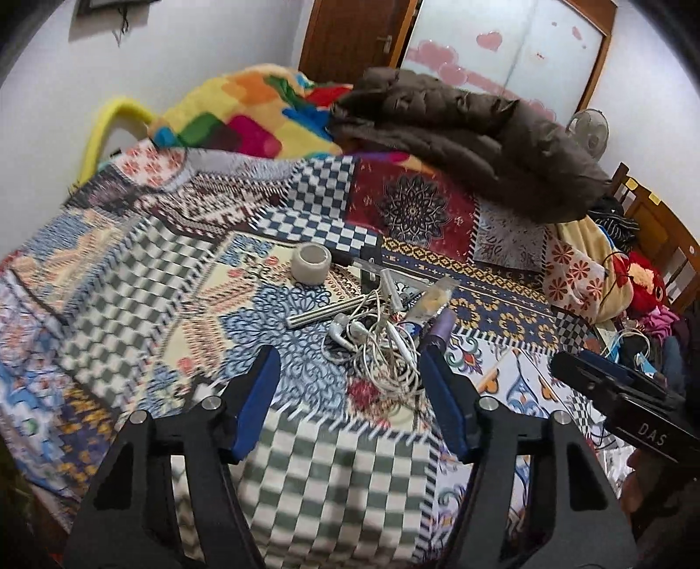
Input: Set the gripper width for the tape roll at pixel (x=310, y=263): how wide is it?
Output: 3.7 centimetres, roughly.
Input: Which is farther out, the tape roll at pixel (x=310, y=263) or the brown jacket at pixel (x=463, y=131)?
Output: I'd go with the brown jacket.
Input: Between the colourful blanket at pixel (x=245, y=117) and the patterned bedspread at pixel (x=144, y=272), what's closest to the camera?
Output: The patterned bedspread is the nearer one.
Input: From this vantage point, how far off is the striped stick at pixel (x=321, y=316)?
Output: 23.7 centimetres or so.
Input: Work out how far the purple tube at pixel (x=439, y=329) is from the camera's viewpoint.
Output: The depth is 23.4 centimetres.
